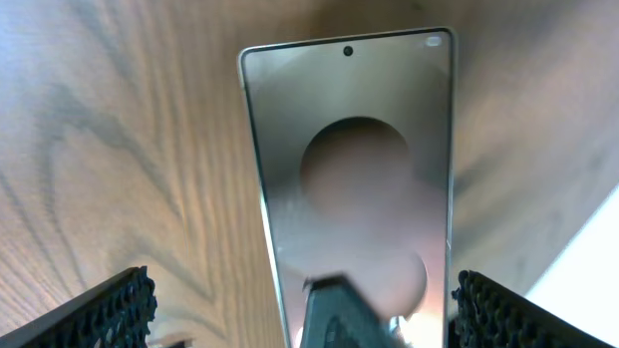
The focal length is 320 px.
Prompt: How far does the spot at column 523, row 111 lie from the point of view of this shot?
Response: 26.7 cm

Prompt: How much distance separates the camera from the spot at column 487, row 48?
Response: 21.5 cm

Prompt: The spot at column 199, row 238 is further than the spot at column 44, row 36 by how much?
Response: 10.7 cm

